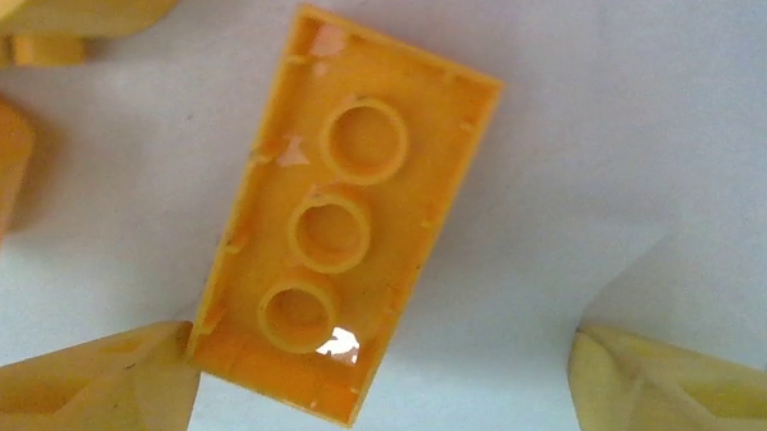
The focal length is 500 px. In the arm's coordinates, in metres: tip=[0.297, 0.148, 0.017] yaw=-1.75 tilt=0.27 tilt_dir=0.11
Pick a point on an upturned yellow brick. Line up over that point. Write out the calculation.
Upturned yellow brick: at (345, 252)
Spot straight below the gripper: (387, 348)
Error right in the picture ~ -0.007 m
Error up in the picture ~ 0.022 m
Picture right, in the arm's axes = (cos(yaw), sin(yaw)) = (cos(-1.75), sin(-1.75)) = (-0.178, -0.984)
Picture up, in the arm's axes = (-sin(yaw), cos(yaw)) = (0.984, -0.178)
Move = error right * picture right + error up * picture up = -0.007 * (-0.178, -0.984) + 0.022 * (0.984, -0.178) = (0.023, 0.003) m
Goal = tip + move = (0.297, 0.148) + (0.023, 0.003) = (0.320, 0.151) m
Distance to move = sqrt(0.023**2 + 0.003**2) = 0.023 m
Lined up to begin with (within 0.02 m)? 0.023 >= 0.02, so no
